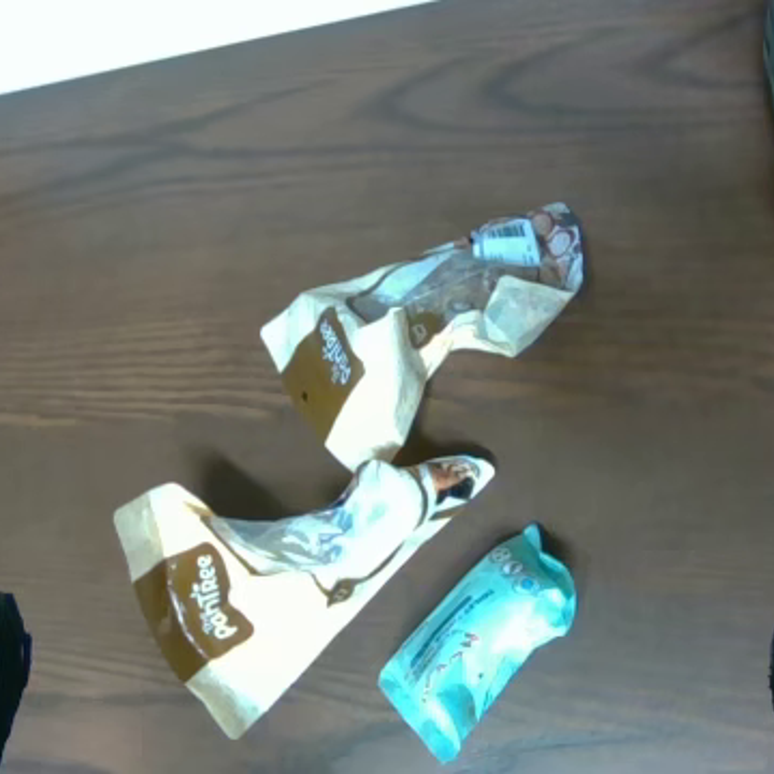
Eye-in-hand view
If the two vertical halves of the frame changed places, would the teal packet at [506, 611] be found to the left of the centre line?
Yes

If the tan packet at [362, 340] and the teal packet at [506, 611] were accidentally swapped, on which side of the tan packet at [362, 340] would the teal packet at [506, 611] then be, left or right?
Left

